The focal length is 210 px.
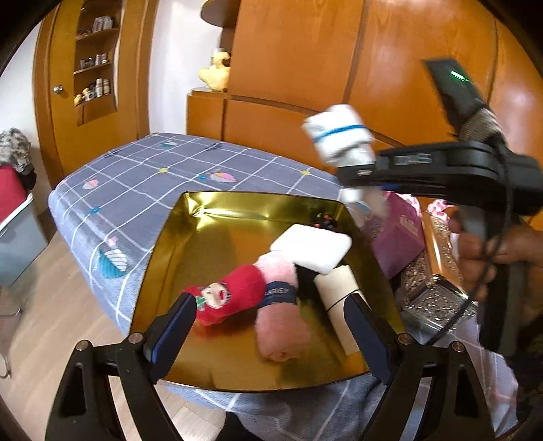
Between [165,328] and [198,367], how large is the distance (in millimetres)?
138

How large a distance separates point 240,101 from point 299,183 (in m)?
0.370

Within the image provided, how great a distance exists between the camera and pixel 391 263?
0.260m

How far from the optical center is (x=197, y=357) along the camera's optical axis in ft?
0.593

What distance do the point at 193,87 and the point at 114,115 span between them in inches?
28.41

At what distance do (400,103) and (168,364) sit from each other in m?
0.629

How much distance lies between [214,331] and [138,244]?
0.187m

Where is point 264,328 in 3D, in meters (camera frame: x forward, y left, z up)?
(0.191, 0.005, -0.090)

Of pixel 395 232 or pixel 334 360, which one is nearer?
pixel 334 360

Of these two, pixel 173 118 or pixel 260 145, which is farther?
pixel 173 118

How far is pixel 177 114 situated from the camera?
1.325m

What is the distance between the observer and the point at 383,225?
0.273m

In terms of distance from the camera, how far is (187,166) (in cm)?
48.8

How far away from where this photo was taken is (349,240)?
24.3 cm

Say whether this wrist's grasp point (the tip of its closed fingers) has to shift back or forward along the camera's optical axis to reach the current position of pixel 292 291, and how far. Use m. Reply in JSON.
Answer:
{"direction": "forward", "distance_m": 0.091}

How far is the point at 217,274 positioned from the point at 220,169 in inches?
12.34

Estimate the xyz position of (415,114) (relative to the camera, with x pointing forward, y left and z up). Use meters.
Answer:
(0.370, -0.377, 0.316)

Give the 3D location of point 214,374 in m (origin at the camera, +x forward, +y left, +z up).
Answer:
(0.170, 0.055, -0.138)

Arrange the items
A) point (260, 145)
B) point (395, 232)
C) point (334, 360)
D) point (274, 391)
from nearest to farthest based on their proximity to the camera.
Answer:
point (274, 391), point (334, 360), point (395, 232), point (260, 145)

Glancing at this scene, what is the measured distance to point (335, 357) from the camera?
0.655ft

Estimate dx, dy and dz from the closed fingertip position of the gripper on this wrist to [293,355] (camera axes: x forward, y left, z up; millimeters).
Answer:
(55, -24, -84)

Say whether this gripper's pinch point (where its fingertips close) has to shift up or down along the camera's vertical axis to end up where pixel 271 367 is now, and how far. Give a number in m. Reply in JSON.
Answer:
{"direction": "down", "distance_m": 0.100}

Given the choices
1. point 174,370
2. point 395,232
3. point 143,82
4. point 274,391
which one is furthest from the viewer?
point 143,82

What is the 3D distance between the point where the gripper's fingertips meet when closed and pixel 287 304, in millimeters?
85

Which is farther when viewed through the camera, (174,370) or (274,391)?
(174,370)

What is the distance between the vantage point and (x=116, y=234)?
284 millimetres

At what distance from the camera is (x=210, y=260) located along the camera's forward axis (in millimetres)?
283
